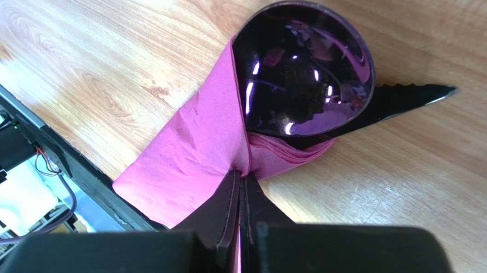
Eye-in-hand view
Does the black knife located at x=405, y=100 have to move left or right to be centred horizontally in the picture? left
In image coordinates, is the end effector's position left of the napkin located at x=191, y=152? Answer yes or no. no
Across the image, toward the napkin located at x=191, y=152, which way does the dark purple spoon located at x=305, y=76 need to go? Left or right? left
From the napkin located at x=191, y=152, which vertical direction in the image leads to the dark purple spoon located at x=305, y=76? Say up or down. up
Regarding the picture, is the napkin located at x=191, y=152 down or up from the black knife located at x=405, y=100? down
